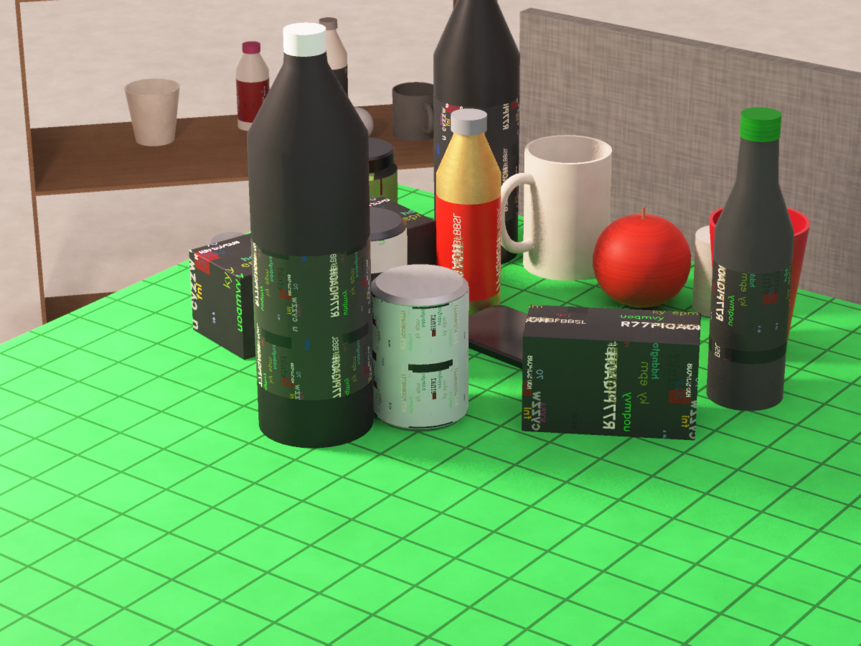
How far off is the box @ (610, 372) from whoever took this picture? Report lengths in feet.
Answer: 5.3 feet
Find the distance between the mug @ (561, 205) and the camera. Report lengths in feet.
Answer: 6.2 feet
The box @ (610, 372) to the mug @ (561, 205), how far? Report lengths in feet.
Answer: 1.0 feet
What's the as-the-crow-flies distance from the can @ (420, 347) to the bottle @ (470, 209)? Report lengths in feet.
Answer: 0.7 feet
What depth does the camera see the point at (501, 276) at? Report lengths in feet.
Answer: 6.3 feet
